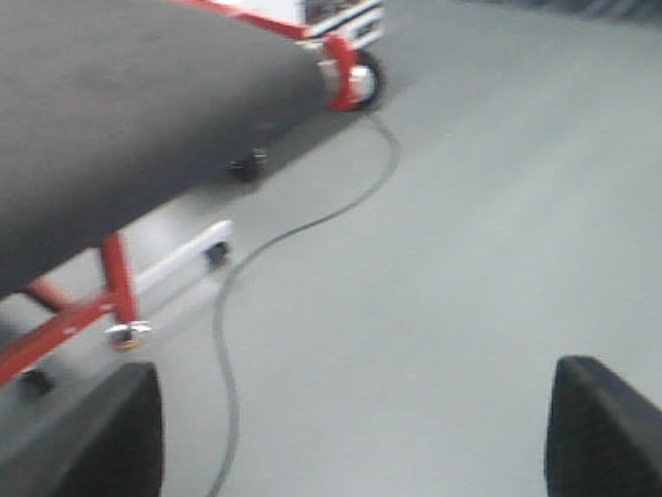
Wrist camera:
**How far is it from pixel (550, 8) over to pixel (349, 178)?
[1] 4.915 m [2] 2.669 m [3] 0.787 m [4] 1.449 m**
4

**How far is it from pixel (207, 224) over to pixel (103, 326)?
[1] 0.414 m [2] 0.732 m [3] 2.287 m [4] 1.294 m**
1

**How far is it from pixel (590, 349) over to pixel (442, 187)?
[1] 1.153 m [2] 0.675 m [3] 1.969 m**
2

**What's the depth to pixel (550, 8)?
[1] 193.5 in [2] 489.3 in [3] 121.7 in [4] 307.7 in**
3

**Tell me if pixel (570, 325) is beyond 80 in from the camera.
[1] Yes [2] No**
2

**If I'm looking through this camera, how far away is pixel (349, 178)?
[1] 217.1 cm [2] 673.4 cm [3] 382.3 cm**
1

